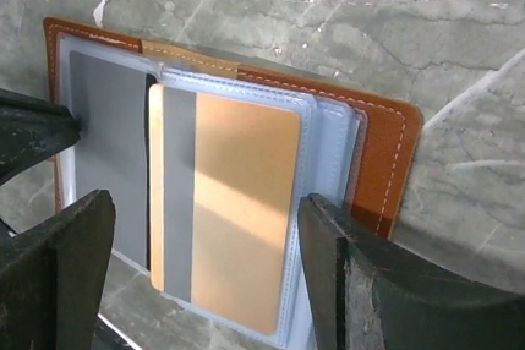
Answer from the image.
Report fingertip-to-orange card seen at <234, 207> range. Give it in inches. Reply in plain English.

About 0.6 inches.

